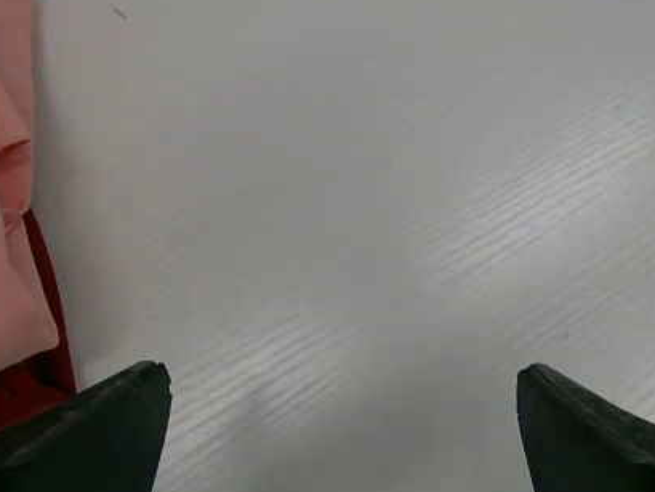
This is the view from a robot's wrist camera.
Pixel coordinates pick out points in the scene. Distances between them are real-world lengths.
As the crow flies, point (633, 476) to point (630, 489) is 0.3 centimeters.
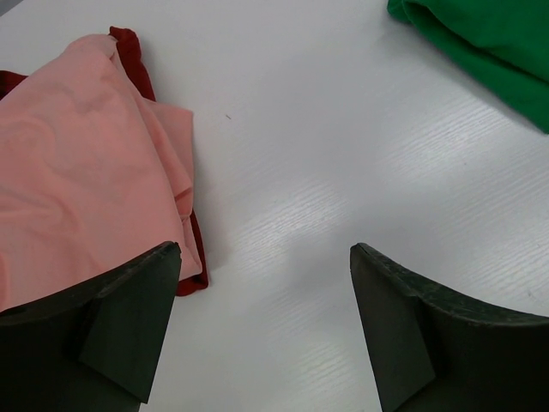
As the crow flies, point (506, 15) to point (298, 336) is 30.7 centimeters.
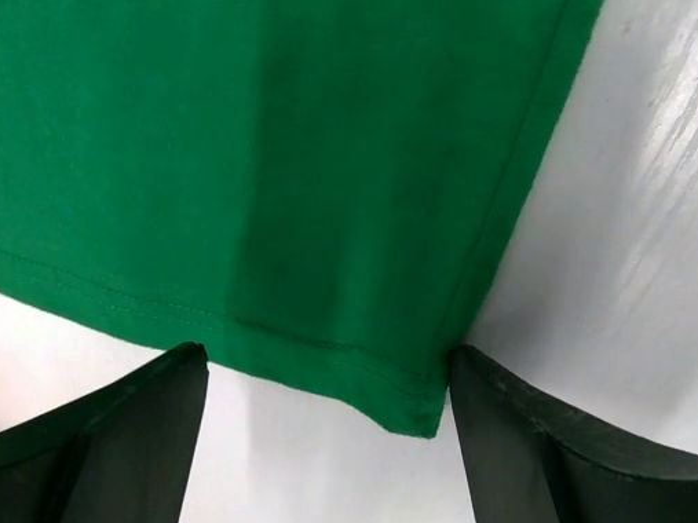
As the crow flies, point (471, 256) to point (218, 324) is 8.0 centimeters.
